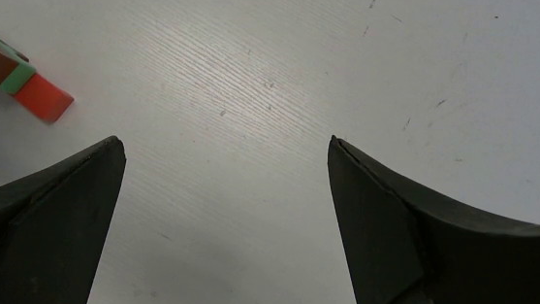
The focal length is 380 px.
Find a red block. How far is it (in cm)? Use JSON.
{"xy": [40, 97], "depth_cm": 34.2}
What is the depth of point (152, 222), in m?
0.359
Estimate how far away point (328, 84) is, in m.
0.387
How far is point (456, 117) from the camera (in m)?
0.390
